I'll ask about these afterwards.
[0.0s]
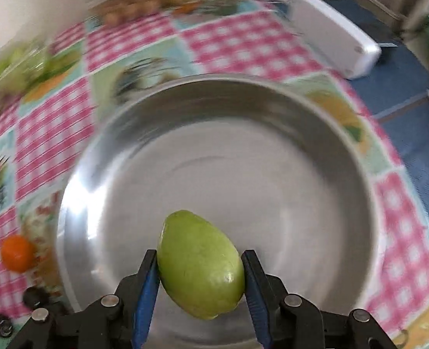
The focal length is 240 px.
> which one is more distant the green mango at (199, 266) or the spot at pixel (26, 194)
The spot at pixel (26, 194).
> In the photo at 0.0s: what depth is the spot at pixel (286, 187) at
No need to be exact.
Approx. 18 centimeters.
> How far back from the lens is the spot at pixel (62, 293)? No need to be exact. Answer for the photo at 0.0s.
Approx. 16 centimeters.
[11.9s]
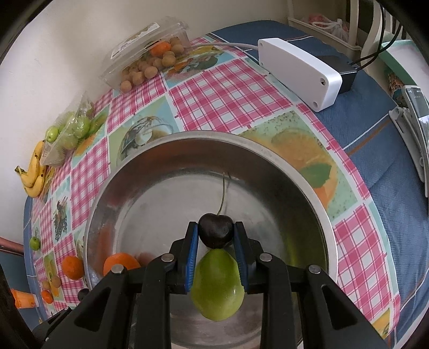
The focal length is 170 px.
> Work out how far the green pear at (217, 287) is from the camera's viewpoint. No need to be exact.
Approx. 9 centimeters.
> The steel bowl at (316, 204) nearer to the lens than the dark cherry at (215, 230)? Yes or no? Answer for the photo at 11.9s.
Yes.
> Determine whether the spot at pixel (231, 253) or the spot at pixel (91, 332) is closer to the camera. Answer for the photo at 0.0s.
The spot at pixel (91, 332).
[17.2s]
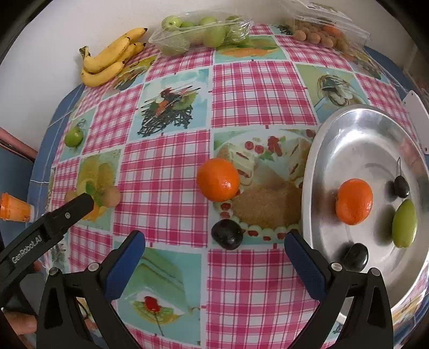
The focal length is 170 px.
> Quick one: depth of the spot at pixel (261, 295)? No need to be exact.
Approx. 12 centimeters.
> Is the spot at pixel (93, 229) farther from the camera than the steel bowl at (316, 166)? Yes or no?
Yes.
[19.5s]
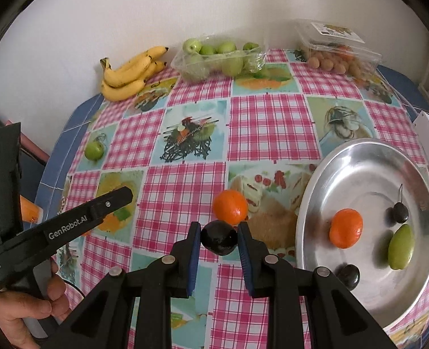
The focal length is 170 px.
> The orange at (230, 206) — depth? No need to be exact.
Approx. 17 centimeters.
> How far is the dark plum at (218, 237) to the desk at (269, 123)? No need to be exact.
Approx. 18 centimeters.
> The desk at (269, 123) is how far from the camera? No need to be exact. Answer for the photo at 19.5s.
Approx. 23 centimeters.
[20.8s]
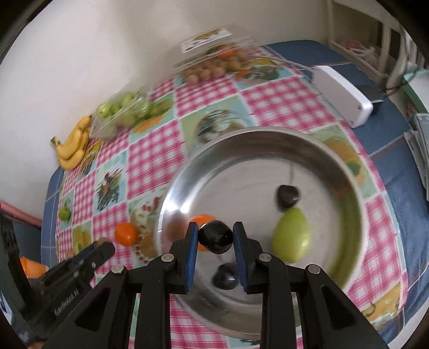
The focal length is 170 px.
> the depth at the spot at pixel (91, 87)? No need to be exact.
Approx. 32 centimeters.
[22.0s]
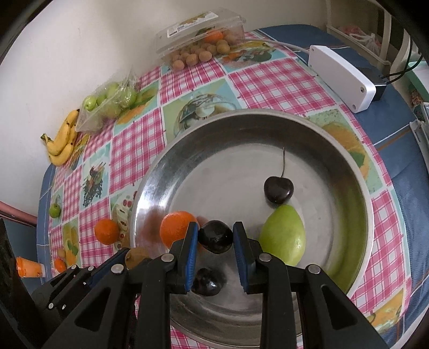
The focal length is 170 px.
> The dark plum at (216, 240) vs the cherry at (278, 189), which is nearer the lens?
The dark plum.
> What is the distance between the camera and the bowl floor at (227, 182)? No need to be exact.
Approx. 17 centimeters.
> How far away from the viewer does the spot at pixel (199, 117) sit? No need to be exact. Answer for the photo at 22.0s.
Approx. 22 centimeters.
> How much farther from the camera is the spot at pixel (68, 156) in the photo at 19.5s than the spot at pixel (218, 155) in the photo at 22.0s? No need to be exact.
19 centimeters.
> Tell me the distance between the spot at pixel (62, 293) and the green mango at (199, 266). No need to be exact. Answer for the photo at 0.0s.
Approx. 16 centimeters.
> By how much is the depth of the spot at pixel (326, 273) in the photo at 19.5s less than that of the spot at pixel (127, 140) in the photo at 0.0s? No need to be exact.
13 centimeters.
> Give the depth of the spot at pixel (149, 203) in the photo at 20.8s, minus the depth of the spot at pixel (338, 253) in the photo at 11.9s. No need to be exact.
14 centimeters.
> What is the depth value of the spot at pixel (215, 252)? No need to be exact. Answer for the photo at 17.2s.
Approx. 14 centimeters.
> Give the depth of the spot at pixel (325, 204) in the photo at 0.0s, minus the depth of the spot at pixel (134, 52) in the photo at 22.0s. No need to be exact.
-11 centimeters.
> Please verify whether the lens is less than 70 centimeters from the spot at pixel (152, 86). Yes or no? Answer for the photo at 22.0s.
Yes.
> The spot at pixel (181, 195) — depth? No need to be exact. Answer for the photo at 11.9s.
Approx. 15 centimeters.
